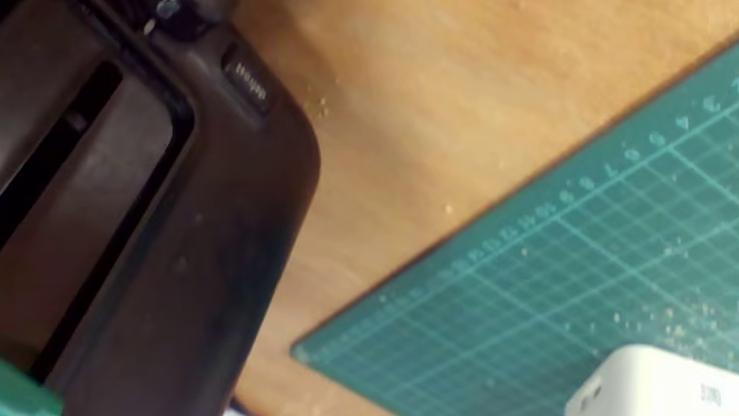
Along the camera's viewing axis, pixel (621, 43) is 13 in out.
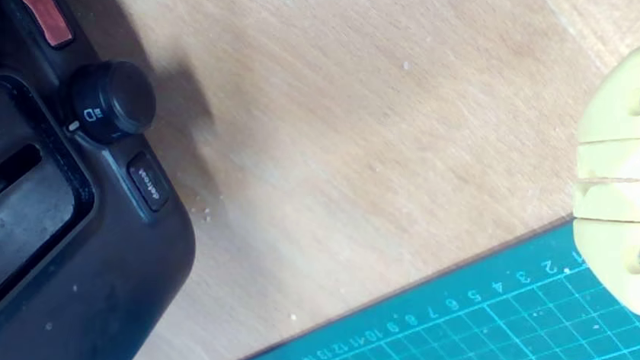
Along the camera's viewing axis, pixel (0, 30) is 9 in out.
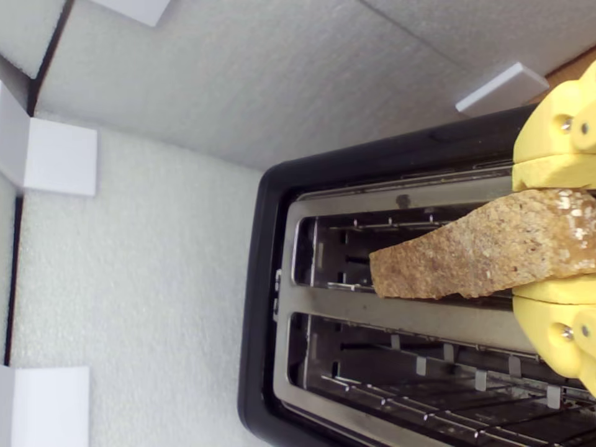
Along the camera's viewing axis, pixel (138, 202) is 18 in out.
